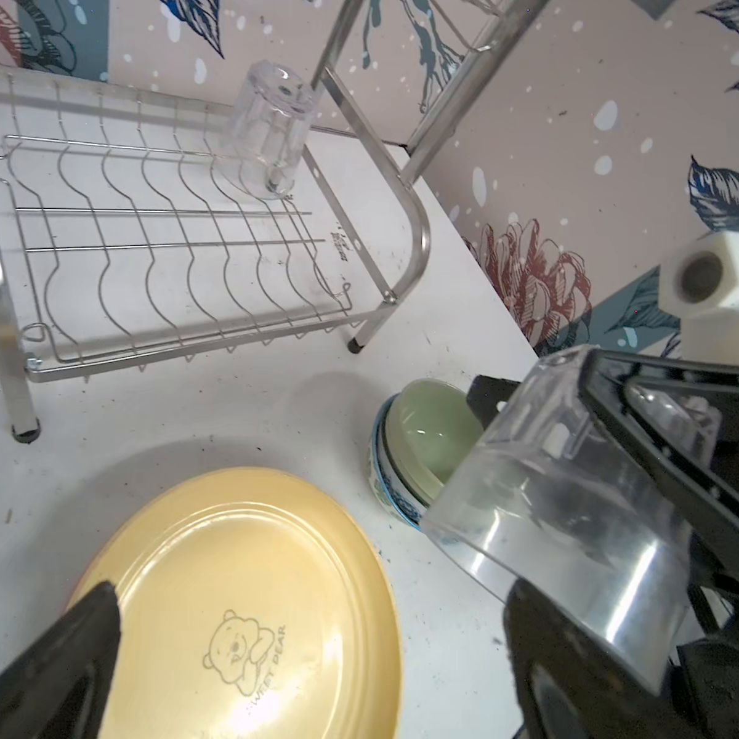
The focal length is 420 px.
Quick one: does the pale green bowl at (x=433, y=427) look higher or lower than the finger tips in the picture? higher
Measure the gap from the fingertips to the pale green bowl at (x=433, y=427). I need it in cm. about 30.6cm
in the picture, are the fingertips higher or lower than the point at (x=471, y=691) higher
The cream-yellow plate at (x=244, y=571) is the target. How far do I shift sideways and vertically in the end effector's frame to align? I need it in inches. left: 1.6in / down: 5.7in
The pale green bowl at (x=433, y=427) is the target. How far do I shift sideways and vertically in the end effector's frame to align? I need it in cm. right: 11.6cm / down: 13.2cm
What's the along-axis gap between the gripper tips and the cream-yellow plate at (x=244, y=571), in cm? about 12.0cm
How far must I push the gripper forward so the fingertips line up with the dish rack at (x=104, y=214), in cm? about 35.4cm
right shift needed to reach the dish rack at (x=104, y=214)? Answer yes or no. no
